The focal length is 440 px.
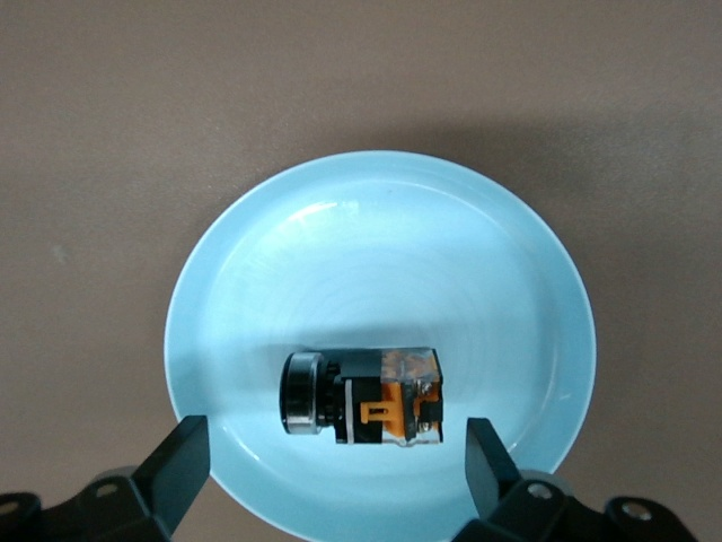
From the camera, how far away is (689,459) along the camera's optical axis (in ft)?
0.708

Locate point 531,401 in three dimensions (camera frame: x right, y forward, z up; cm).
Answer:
(7.8, 20.4, -5.9)

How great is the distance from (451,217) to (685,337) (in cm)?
12.6

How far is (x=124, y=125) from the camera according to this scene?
18.7cm

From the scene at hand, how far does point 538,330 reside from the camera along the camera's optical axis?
0.196 m

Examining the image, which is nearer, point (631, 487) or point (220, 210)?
point (220, 210)

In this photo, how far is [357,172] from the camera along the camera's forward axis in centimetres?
17.8

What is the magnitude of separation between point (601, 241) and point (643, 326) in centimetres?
4.7

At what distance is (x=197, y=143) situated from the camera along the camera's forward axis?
0.188 meters

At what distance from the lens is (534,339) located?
197mm

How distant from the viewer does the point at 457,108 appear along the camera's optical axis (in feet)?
0.598

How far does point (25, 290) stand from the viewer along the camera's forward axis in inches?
8.07

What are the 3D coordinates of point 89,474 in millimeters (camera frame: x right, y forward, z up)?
(-144, 226, -104)

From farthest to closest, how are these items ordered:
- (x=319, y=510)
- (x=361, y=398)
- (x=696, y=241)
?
(x=319, y=510) > (x=696, y=241) > (x=361, y=398)

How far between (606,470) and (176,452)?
8.07 inches

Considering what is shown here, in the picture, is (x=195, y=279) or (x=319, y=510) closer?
(x=195, y=279)

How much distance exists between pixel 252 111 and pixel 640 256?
0.182 metres

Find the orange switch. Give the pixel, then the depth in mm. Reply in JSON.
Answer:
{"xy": [363, 395], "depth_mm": 172}
